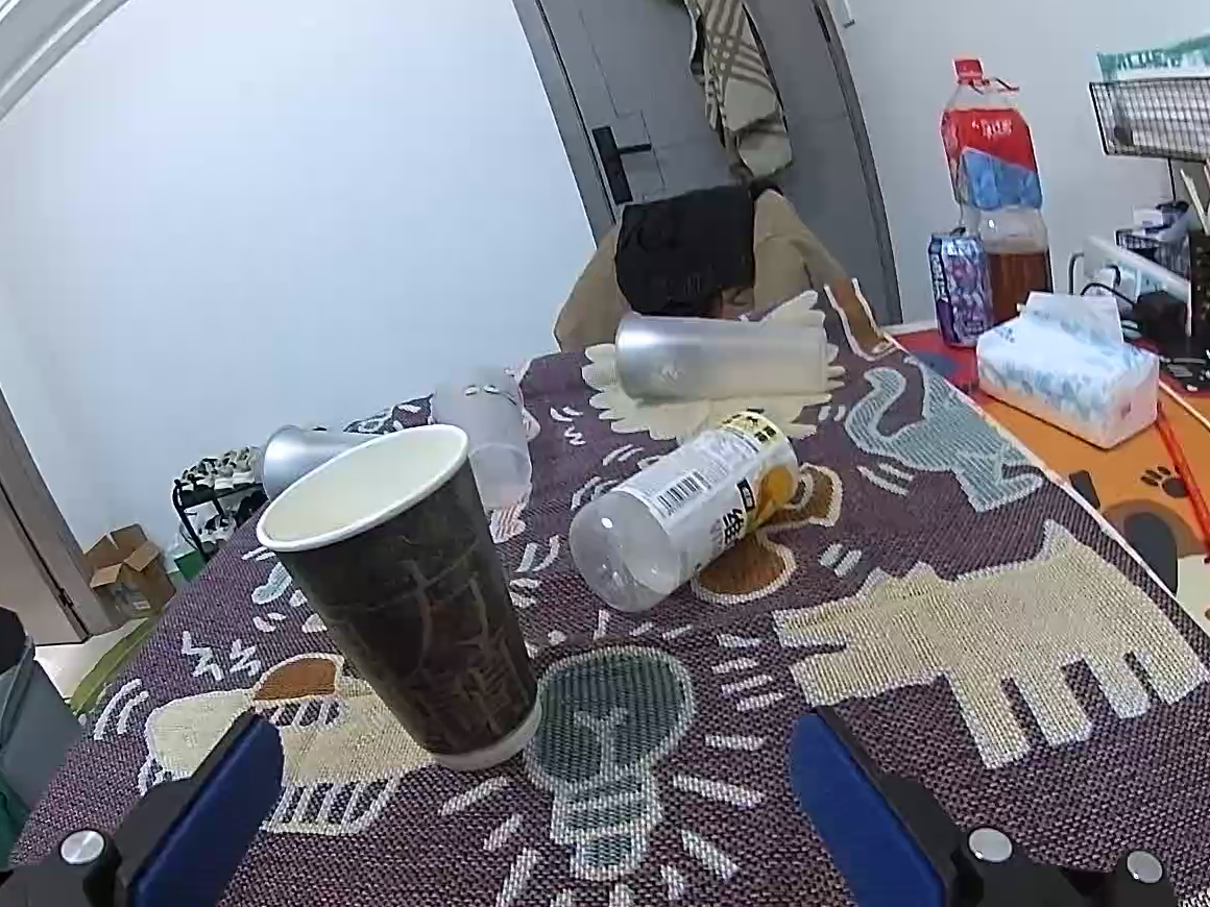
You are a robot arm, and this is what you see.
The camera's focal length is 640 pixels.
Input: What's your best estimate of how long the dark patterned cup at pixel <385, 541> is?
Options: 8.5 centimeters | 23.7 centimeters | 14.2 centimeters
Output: 14.2 centimeters
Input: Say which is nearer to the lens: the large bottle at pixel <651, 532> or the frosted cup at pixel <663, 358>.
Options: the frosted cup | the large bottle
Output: the large bottle
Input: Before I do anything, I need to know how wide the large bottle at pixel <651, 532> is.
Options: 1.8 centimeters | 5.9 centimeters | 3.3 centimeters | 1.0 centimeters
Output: 5.9 centimeters
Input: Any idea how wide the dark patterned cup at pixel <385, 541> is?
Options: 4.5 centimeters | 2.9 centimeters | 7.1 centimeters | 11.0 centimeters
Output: 7.1 centimeters
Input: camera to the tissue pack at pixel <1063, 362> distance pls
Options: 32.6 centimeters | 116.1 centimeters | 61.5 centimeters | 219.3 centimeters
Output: 32.6 centimeters
